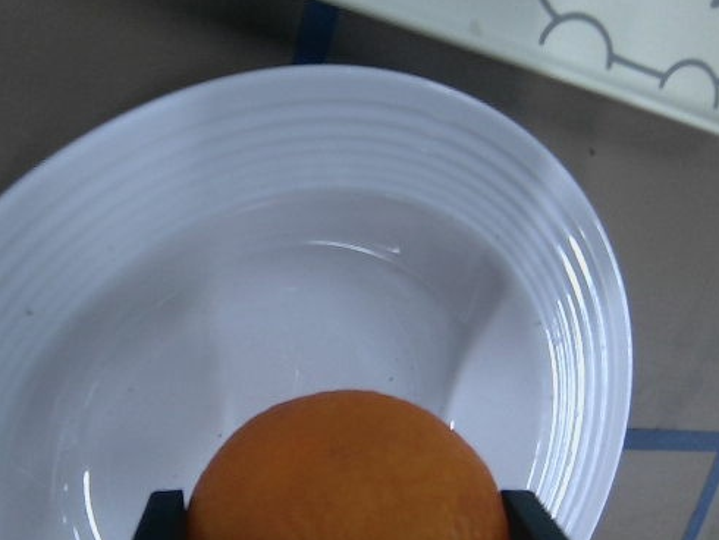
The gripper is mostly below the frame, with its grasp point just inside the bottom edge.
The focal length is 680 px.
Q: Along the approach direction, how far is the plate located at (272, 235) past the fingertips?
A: Around 0.025 m
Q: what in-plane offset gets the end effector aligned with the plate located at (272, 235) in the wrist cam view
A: Left 0.016 m, up 0.067 m
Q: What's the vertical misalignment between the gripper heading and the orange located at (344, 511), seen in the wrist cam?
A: Up 0.015 m
